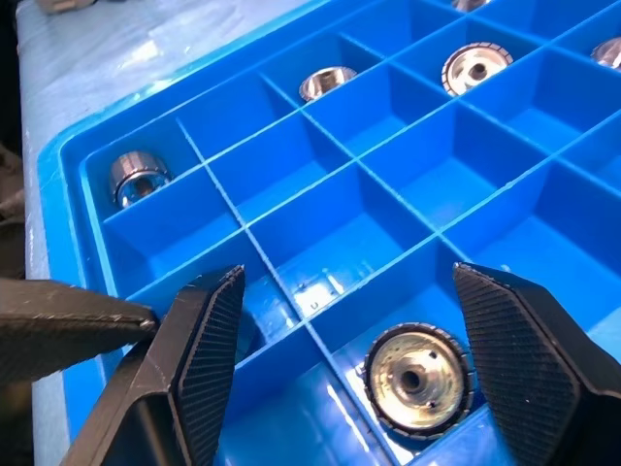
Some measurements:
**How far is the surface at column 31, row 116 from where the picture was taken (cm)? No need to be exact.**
The range from the camera to the surface at column 31, row 116 is 36 cm.

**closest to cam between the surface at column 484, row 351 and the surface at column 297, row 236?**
Between the surface at column 297, row 236 and the surface at column 484, row 351, the nearer to the camera turns out to be the surface at column 484, row 351.

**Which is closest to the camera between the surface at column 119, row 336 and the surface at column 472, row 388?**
Weighing the surface at column 119, row 336 against the surface at column 472, row 388 for camera distance, the nearer is the surface at column 119, row 336.

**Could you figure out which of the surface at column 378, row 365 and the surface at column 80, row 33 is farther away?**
Ranking the surface at column 378, row 365 and the surface at column 80, row 33 by depth, the farther comes out as the surface at column 80, row 33.

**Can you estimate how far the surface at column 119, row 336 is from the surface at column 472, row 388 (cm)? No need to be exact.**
The actual distance between the surface at column 472, row 388 and the surface at column 119, row 336 is close to 11 cm.

